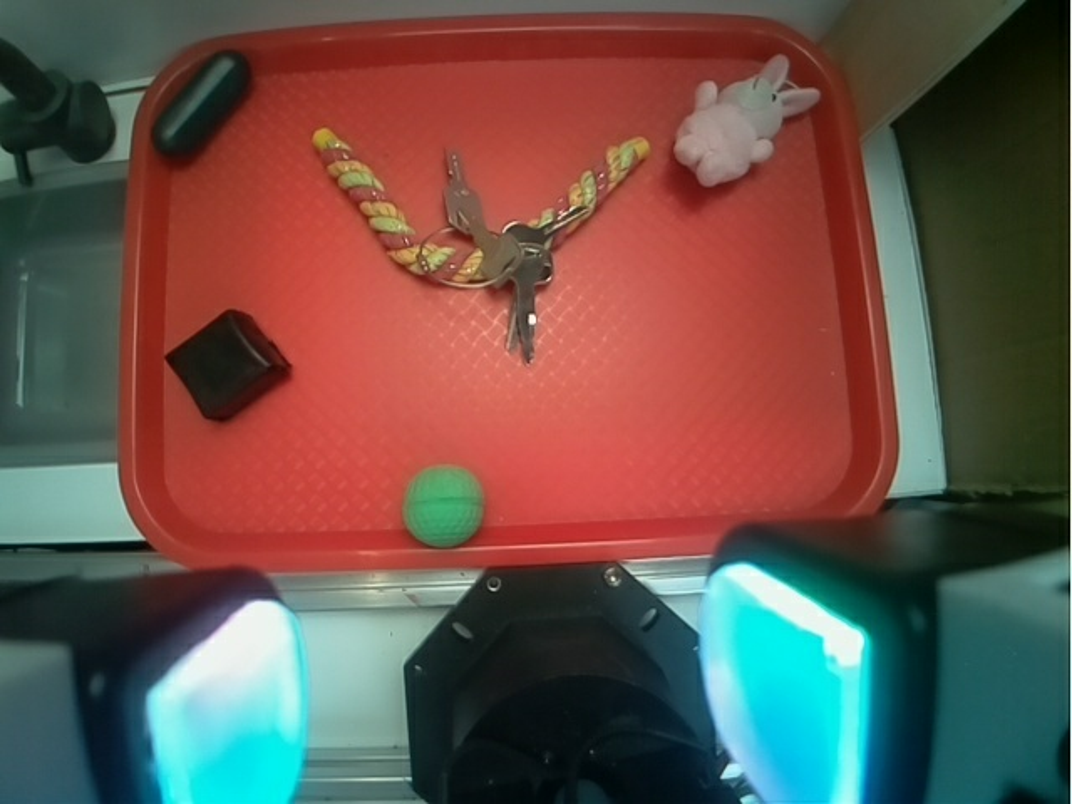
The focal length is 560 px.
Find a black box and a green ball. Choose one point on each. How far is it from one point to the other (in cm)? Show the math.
Black box: pixel (226, 360), depth ≈ 27.8 cm
Green ball: pixel (444, 505), depth ≈ 26.3 cm
Offset across the image ≈ 13.4 cm
Depth offset = 27.8 - 26.3 = 1.5 cm
Straight-line distance = √(offset across the image² + depth offset²) = √(13.4² + 1.5²) = 13.5 cm
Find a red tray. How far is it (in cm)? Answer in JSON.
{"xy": [871, 334], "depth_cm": 29.2}
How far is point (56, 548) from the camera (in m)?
0.296
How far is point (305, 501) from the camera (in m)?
0.293
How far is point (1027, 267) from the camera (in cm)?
23.9
